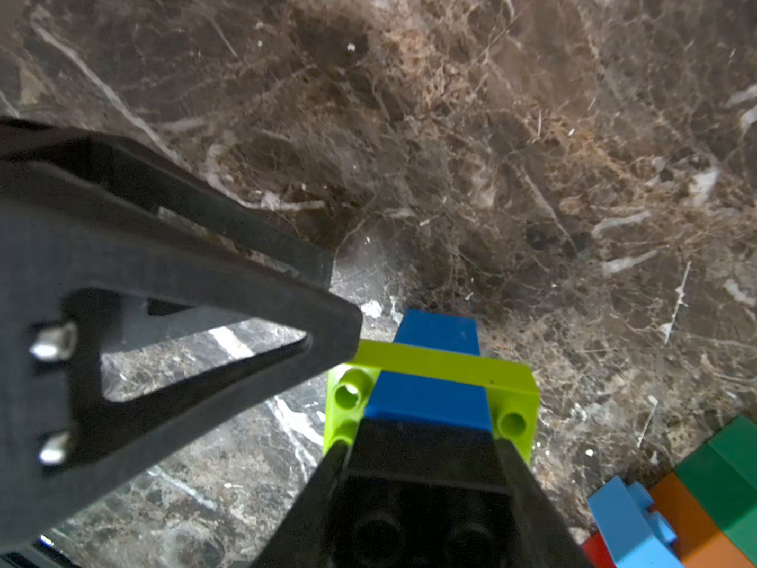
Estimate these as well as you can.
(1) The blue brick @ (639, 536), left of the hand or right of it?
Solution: Right
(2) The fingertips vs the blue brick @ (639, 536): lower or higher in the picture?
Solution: Higher
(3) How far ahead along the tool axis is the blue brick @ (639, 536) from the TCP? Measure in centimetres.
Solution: 1.9 centimetres
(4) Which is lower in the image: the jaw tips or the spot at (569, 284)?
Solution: The jaw tips
